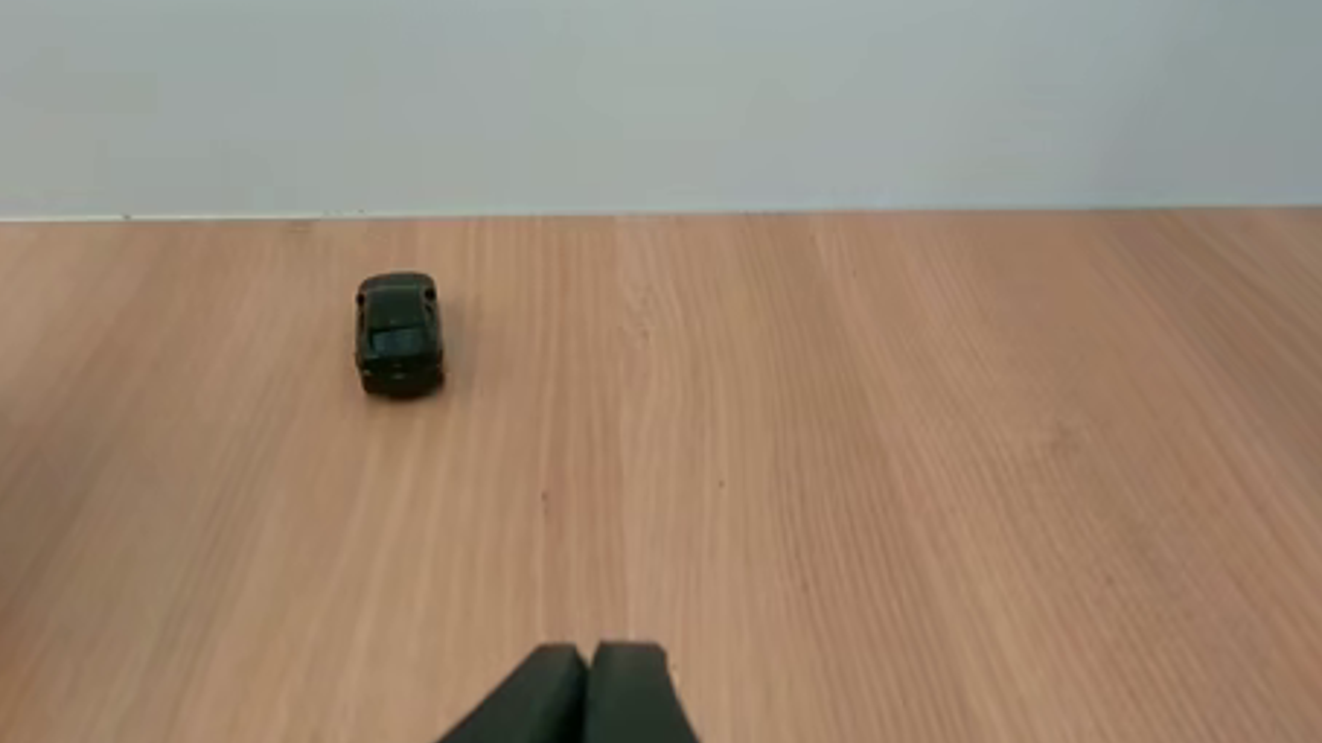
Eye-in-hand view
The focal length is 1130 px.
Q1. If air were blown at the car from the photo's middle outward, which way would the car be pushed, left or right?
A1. left

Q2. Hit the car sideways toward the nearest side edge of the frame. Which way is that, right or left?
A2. left

